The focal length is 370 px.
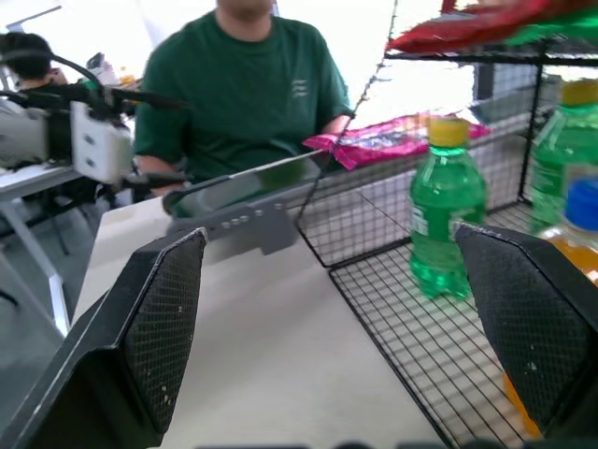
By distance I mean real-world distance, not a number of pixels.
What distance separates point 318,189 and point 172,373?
38.1 cm

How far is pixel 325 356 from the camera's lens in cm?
29.9

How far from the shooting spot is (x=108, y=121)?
30.0 centimetres

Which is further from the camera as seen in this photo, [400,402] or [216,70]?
[216,70]

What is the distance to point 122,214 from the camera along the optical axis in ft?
2.243

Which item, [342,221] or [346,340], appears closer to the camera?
[346,340]

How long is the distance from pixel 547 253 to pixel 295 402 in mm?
238

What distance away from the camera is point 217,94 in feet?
2.644

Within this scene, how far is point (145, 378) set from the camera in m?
0.063

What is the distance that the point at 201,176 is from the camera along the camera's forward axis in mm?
858

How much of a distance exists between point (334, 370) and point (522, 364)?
231 mm

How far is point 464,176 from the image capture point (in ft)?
0.916

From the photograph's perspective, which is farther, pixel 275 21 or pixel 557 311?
pixel 275 21

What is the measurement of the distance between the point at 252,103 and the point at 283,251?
0.493m

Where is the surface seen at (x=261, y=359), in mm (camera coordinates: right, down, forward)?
(-28, 114, 307)

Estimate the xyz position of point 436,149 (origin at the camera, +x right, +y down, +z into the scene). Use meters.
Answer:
(0.109, -0.057, 0.282)

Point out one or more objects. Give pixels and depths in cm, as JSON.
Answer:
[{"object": "green shirt", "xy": [256, 89], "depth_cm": 82.3}]

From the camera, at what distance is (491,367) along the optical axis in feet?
0.872
